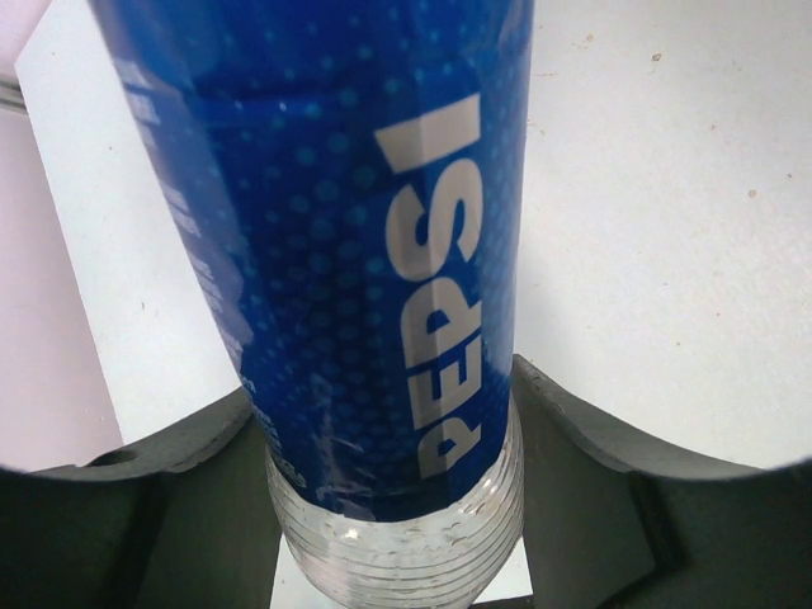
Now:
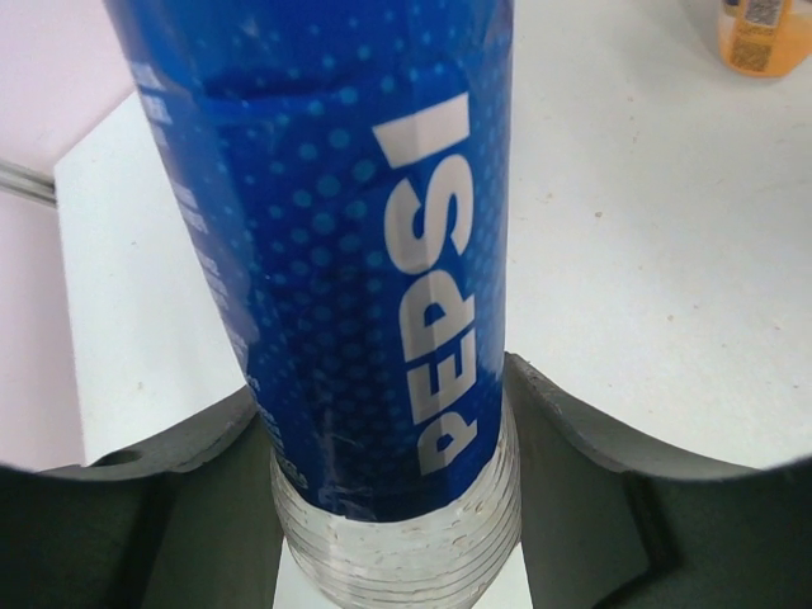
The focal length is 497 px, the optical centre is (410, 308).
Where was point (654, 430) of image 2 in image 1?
[724, 338]
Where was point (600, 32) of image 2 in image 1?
out of view
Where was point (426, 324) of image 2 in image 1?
moved
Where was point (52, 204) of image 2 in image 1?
[22, 110]
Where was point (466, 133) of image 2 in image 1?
moved
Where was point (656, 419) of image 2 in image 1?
[728, 324]
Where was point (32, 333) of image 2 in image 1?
[31, 256]
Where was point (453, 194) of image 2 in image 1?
moved
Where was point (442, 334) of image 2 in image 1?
moved
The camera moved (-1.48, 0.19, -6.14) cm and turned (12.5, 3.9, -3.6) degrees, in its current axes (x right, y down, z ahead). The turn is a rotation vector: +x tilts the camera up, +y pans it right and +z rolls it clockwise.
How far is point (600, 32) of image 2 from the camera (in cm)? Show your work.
Same point in image 1: out of view, so can't triangulate
Depth by eye: about 36.6 cm
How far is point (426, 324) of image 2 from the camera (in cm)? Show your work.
Same point in image 1: it moved, so can't triangulate
Depth by eye: about 6.8 cm
